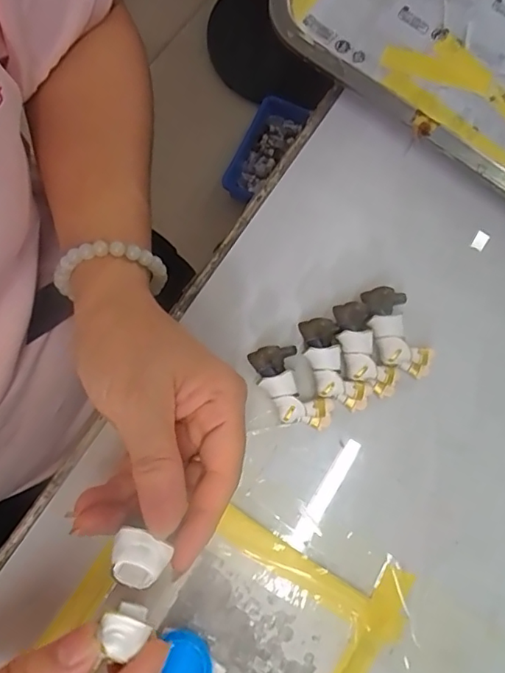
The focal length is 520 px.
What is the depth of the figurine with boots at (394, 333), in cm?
26.6
